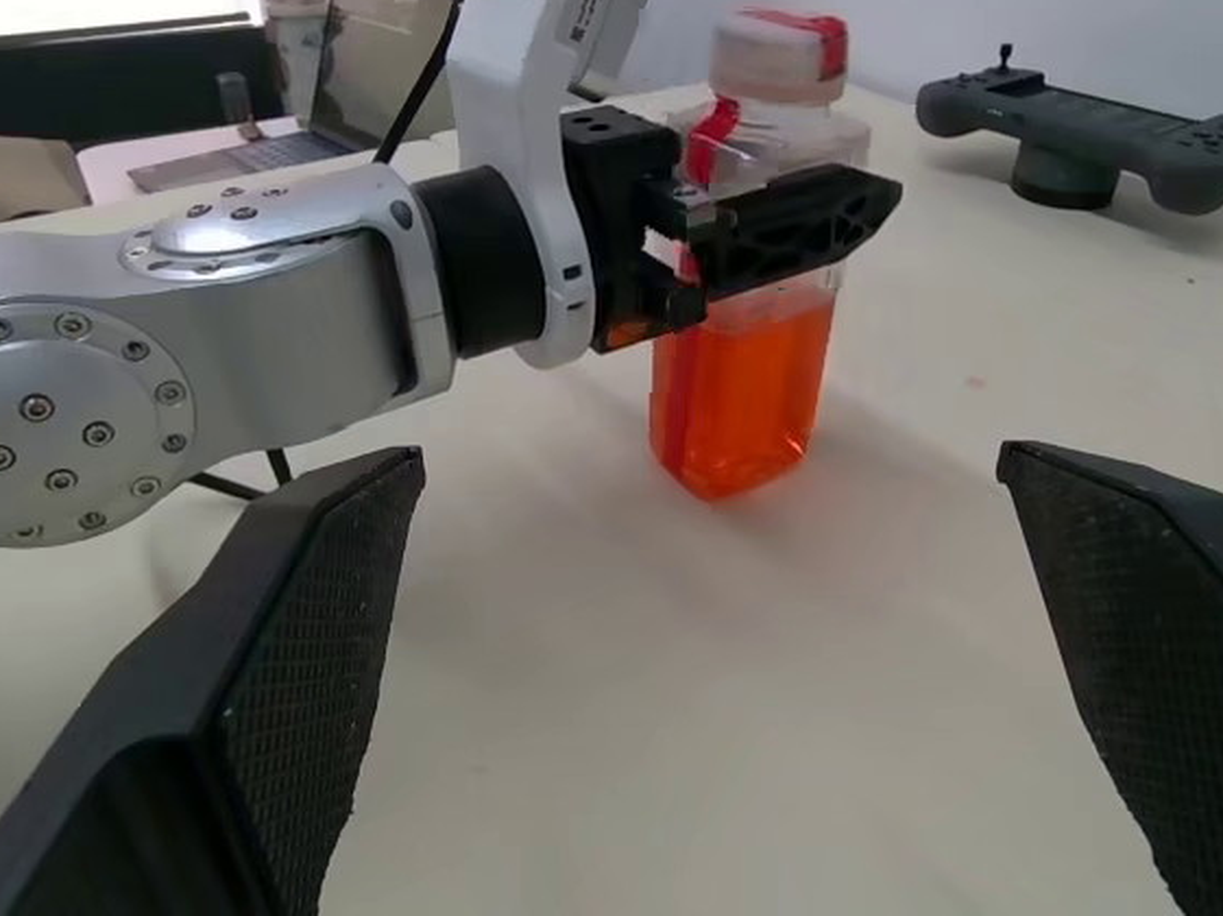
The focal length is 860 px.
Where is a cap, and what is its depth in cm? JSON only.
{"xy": [772, 55], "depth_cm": 25.4}
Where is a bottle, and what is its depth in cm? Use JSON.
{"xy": [737, 380], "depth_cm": 29.4}
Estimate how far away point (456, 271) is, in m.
0.22
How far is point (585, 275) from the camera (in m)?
0.23
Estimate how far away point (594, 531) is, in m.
0.30
